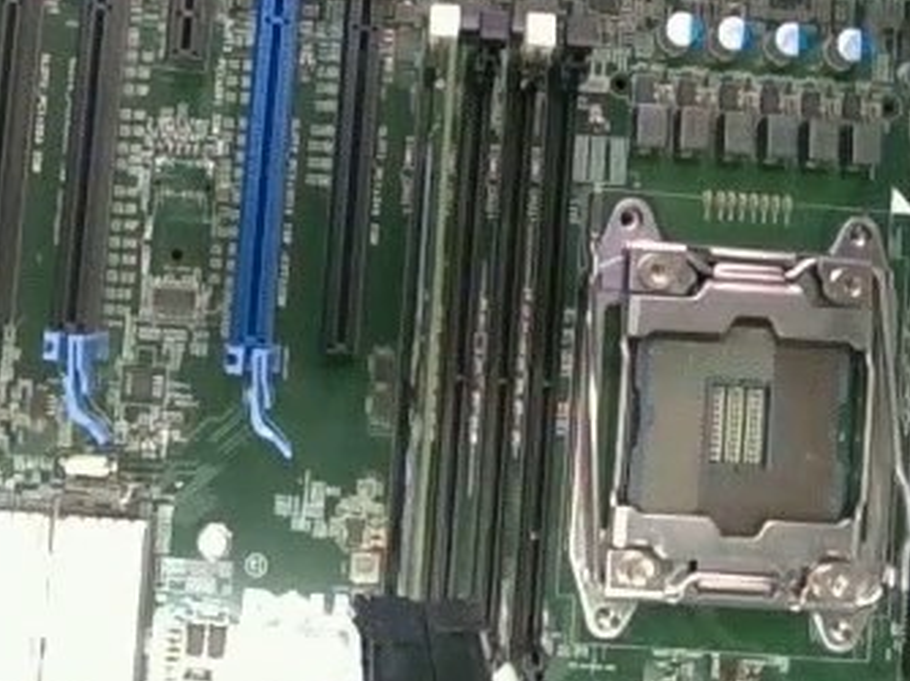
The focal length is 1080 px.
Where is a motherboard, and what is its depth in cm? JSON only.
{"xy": [325, 208], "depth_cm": 25.5}
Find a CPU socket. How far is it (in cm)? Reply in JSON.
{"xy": [736, 448], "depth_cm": 25.2}
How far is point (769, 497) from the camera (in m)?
0.251
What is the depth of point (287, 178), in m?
0.256
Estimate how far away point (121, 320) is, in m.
0.253
